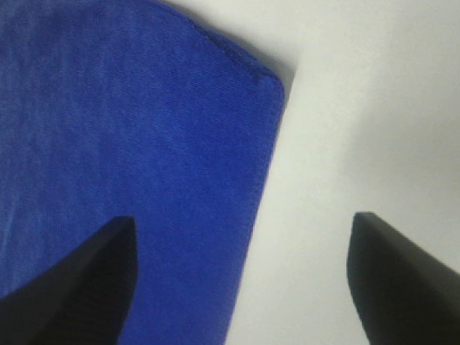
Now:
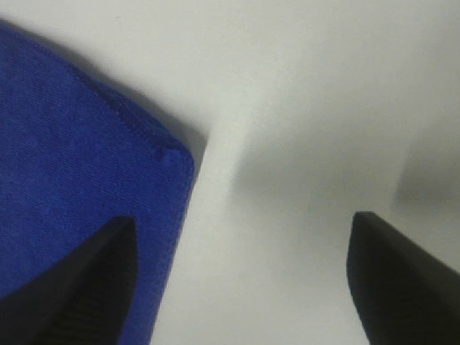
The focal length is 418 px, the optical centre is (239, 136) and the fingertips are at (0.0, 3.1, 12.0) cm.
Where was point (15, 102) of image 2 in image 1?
[145, 54]
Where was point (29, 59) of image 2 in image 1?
[155, 18]
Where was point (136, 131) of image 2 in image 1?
[237, 63]
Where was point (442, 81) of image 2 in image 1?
out of view
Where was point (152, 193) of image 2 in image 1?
[250, 119]
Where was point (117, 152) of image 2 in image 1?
[222, 87]
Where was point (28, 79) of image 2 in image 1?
[155, 34]
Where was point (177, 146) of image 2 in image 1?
[270, 74]
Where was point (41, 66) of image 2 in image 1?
[164, 23]
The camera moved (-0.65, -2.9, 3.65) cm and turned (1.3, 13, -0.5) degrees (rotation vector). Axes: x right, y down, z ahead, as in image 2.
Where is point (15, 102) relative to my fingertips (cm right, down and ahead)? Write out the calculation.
Same point in image 1: (145, 54)
Lens distortion: small
Corrected for the turn = (145, 54) rotated by (-1.3, -13, 0.5) degrees = (40, 56)
Disparity in y = 56 − 102 = -46 px
Pixels from centre = 56 − 136 = -80 px
Depth = (focal length × move down − pixels from centre × move ahead) ÷ disparity = (418 × (-2.9) − (-80) × 3.65) ÷ (-46) = (-1212.2 − (-292)) ÷ (-46) = -920.2 ÷ (-46) = 20.0 cm
Right of the camera = (x − centre x) × depth ÷ focal length = (15 − 239) × 20.0 ÷ 418 = -10.7 cm
Down from the camera = (y − centre y) × depth ÷ focal length = (102 − 136) × 20.0 ÷ 418 = -1.6 cm
From the fingertips = (right, down, depth) − fingertips = (-10.7, -1.6, 20.0) − (0.0, 3.1, 12.0) = (-10.7, -4.7, 8.0) cm
Is that point where the fingertips would close? no
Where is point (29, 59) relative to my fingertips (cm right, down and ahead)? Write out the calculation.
Same point in image 1: (155, 18)
Lens distortion: small
Corrected for the turn = (155, 18) rotated by (-1.3, -13, 0.5) degrees = (52, 19)
Disparity in y = 19 − 59 = -40 px
Pixels from centre = 19 − 136 = -117 px
Depth = (focal length × move down − pixels from centre × move ahead) ÷ disparity = (418 × (-2.9) − (-117) × 3.65) ÷ (-40) = (-1212.2 − (-427.05)) ÷ (-40) = -785.15 ÷ (-40) = 19.6 cm
Right of the camera ≈ -9.7 cm
Down from the camera ≈ -3.5 cm
From the fingertips = (right, down, depth) − fingertips = (-9.7, -3.5, 19.6) − (0.0, 3.1, 12.0) = (-9.7, -6.6, 7.6) cm
Is that point where the fingertips would close? no
